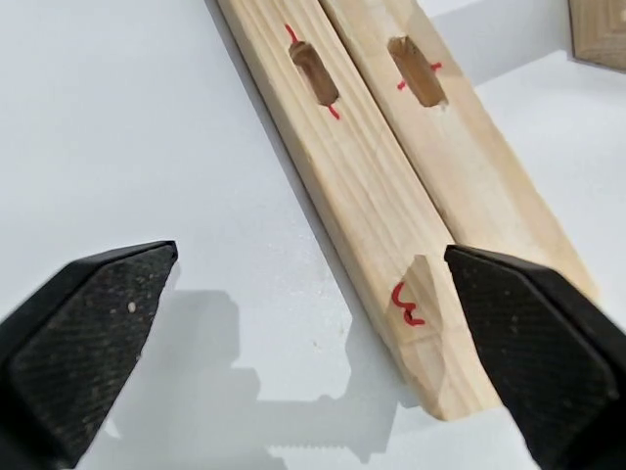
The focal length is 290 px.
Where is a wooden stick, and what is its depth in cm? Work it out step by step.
Location: (385, 227)
Edge pixels: (323, 220), (414, 175)
Size in the image = sqrt((414 - 323)**2 + (220 - 175)**2) = 102 px
Actual size ~ 4.1 cm
Depth = focal length * actual size / size in the image = 290 * 4.1 / 102 = 11.7 cm
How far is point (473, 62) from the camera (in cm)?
16.0
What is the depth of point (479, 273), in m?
0.081
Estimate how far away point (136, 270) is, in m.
0.079
